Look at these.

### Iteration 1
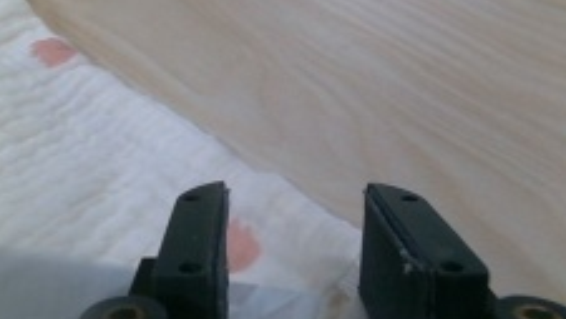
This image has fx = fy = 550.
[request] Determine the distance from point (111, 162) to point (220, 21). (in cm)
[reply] 7 cm

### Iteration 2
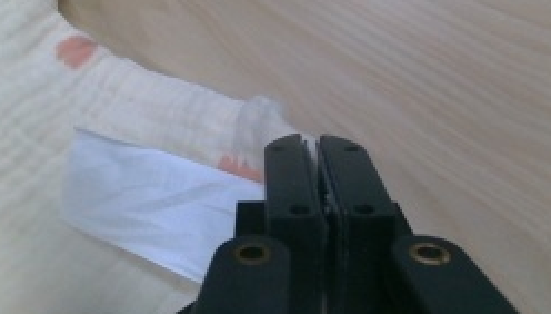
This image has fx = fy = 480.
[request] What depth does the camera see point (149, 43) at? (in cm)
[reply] 22 cm

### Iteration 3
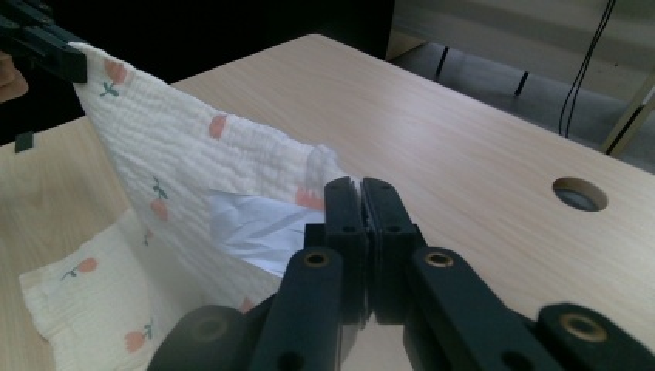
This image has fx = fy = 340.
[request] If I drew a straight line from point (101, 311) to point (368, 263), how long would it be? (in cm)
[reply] 29 cm
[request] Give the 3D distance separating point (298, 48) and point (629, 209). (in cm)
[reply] 55 cm
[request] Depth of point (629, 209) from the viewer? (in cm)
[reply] 33 cm
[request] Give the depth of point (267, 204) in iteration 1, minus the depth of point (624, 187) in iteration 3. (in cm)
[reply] -19 cm
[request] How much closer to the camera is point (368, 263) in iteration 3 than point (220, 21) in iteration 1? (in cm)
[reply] 13 cm
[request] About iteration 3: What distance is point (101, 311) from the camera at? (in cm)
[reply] 28 cm
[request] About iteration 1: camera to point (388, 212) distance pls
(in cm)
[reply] 9 cm
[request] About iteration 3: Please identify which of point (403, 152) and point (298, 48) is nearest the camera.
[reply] Point (403, 152)
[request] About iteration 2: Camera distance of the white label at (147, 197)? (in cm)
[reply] 14 cm
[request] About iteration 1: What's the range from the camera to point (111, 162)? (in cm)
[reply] 16 cm
